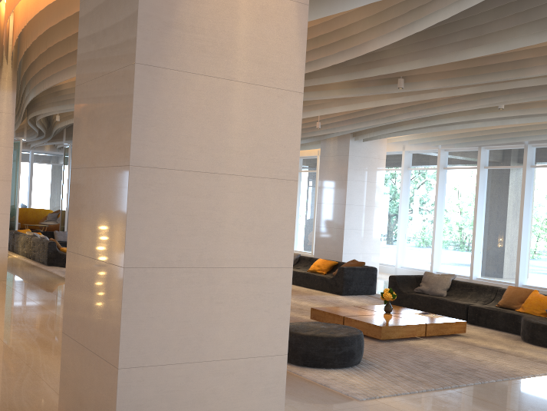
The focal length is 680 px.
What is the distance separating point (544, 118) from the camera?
39.2ft

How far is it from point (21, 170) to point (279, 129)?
27163mm

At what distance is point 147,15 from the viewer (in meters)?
4.25

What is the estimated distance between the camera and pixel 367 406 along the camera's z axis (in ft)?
19.1

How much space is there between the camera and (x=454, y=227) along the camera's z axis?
1757cm

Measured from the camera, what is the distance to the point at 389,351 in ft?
26.9

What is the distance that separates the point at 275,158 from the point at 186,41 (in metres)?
0.98

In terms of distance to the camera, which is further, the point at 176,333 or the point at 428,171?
the point at 428,171

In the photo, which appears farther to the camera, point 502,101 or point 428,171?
point 428,171

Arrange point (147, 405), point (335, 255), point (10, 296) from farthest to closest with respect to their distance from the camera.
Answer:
point (335, 255)
point (10, 296)
point (147, 405)

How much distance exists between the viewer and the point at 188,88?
4405mm

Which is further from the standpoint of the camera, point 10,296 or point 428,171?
point 428,171

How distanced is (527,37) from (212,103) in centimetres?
406

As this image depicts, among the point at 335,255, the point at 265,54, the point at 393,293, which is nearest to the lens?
the point at 265,54

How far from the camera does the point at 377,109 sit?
13.4 metres

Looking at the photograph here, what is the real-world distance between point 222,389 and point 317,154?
60.2 feet

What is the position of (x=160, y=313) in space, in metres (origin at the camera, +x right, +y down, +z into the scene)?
(-0.72, 0.69, 4.34)

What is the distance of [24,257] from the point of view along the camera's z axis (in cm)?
1770

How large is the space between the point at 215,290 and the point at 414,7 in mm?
3613

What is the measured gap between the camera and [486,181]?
16.8 meters

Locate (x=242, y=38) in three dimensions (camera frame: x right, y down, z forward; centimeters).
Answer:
(-20, -112, 460)

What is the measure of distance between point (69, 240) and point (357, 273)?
29.7 feet

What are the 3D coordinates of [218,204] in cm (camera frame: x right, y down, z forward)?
(-37, 0, 454)
